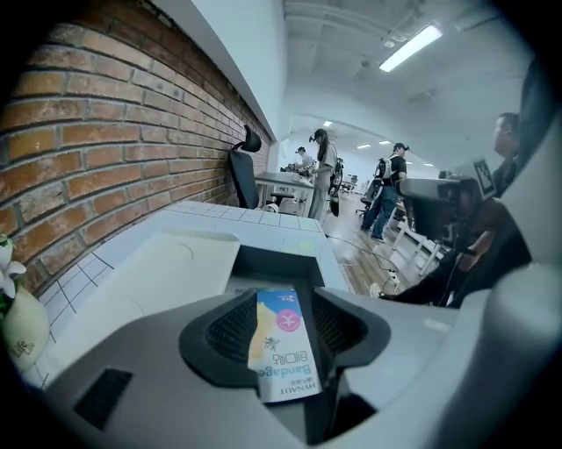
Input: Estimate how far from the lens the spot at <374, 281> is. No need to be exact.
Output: 4ft
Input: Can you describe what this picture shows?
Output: A gripper holds a small printed box above a white tiled table beside a brick wall, with several people standing and working in a bright room behind it.
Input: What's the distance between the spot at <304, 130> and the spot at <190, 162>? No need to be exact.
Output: 15ft
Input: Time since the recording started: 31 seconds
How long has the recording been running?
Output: The recording has been running for 31 seconds.
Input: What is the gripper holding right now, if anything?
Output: A small bandage box
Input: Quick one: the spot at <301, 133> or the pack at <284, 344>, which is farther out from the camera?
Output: The spot at <301, 133>
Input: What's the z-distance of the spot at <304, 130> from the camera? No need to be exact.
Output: 13ft
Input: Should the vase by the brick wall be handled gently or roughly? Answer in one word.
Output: Gently
